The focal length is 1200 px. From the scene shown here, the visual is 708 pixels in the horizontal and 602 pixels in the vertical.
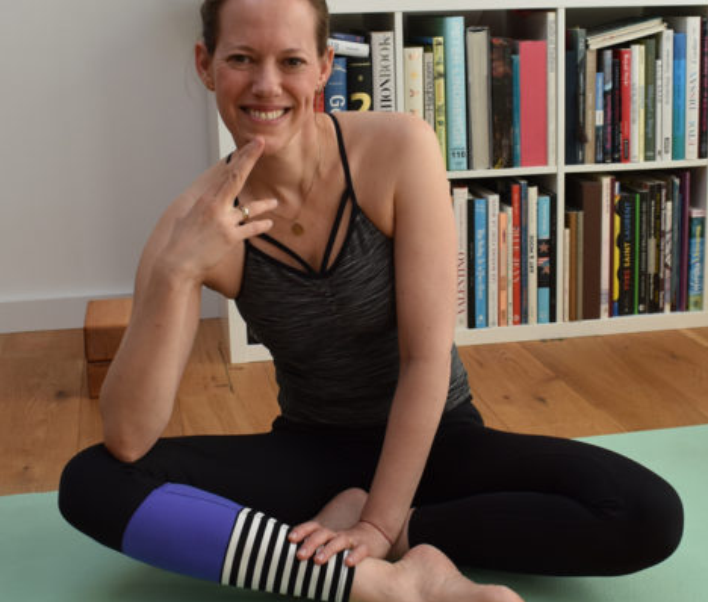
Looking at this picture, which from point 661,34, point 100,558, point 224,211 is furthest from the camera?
point 661,34

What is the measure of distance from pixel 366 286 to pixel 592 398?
1016mm

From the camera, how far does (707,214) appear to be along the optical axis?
117 inches

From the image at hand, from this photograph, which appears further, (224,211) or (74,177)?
(74,177)

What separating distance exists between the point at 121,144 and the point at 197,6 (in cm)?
40

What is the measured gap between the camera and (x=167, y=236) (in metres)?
1.51

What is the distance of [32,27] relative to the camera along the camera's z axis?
3027 millimetres

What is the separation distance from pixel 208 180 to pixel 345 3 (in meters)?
1.26

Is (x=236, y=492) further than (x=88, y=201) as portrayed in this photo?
No

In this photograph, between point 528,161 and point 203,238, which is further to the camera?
point 528,161

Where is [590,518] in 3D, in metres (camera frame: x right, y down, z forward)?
(0.29, 0.27, 1.48)

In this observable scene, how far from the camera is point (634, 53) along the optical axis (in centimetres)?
287

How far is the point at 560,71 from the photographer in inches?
112

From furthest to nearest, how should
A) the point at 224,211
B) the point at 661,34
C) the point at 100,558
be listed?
the point at 661,34 → the point at 100,558 → the point at 224,211

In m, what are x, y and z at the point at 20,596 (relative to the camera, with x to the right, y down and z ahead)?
(-0.45, 0.40, 1.61)

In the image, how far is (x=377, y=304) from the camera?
1.60m

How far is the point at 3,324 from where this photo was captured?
3166 mm

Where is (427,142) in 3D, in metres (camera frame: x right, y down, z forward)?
(0.10, -0.21, 1.59)

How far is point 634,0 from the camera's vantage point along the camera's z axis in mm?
2845

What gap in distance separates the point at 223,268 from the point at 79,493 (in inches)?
13.4

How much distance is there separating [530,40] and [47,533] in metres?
1.74

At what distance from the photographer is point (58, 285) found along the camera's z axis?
3.19 m

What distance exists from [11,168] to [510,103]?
1278 millimetres
